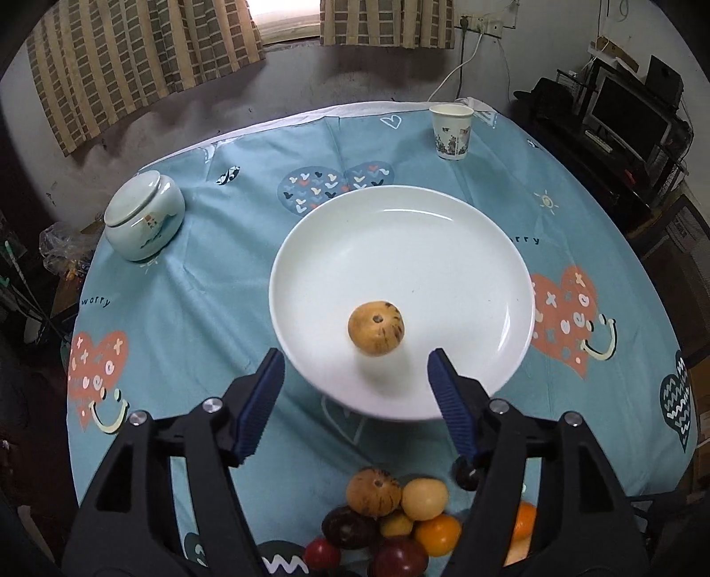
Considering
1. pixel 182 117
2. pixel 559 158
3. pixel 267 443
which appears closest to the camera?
pixel 267 443

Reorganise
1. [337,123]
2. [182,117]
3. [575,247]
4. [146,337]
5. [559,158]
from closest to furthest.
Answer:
[146,337]
[575,247]
[337,123]
[182,117]
[559,158]

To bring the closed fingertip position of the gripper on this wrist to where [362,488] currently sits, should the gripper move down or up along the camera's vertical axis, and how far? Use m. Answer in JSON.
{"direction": "down", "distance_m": 0.112}

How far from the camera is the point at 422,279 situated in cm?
27.1

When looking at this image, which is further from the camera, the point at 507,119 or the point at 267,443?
the point at 507,119

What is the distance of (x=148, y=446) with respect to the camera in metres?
0.049

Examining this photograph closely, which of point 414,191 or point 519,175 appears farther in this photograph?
point 519,175

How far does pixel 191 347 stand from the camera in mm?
240

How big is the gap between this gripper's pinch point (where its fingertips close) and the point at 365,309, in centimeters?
8.9

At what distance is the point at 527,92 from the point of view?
2.794 feet

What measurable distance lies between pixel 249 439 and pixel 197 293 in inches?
9.77

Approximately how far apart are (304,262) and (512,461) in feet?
0.822

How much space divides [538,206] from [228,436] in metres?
0.434

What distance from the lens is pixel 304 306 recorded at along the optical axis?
252 mm

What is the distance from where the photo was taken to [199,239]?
0.318m

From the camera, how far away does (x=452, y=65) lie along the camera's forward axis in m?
0.792

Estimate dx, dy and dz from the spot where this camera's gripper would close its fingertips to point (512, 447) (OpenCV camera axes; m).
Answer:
(0.042, 0.010, -0.077)

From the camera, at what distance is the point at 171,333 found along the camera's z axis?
24.6cm

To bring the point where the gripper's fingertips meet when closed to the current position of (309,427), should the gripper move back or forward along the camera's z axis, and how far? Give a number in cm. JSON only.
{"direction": "forward", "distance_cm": 6.8}

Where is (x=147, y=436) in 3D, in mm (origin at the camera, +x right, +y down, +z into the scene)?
(-60, 45, 52)

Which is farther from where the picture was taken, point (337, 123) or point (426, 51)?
point (426, 51)

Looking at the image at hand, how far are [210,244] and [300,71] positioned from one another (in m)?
0.811

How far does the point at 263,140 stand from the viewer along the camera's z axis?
43.9 centimetres

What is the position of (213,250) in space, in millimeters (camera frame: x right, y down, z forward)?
(-176, -38, 306)

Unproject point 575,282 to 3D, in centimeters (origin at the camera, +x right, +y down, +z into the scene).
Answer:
(27.9, 0.1, 26.1)

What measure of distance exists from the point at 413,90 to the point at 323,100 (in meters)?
0.367

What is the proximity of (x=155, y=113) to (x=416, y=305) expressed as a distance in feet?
3.578
